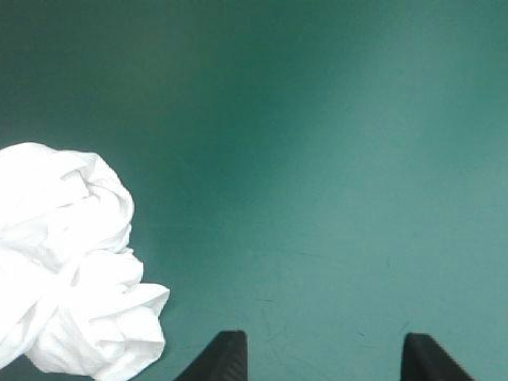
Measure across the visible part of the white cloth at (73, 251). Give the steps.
Physical span: about 17.7 cm
Opposite edges: (73, 152), (73, 374)
Apparent span = 374 - 152 = 222 px
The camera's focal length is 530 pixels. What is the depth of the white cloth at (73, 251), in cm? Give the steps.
Depth = focal length * physical span / apparent span = 530 * 17.7 / 222 = 42.3 cm
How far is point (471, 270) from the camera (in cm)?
45.6
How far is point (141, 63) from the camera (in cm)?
48.4
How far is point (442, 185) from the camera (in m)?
0.482
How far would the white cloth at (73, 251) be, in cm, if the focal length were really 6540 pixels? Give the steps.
Depth = focal length * physical span / apparent span = 6540 * 17.7 / 222 = 521.4 cm
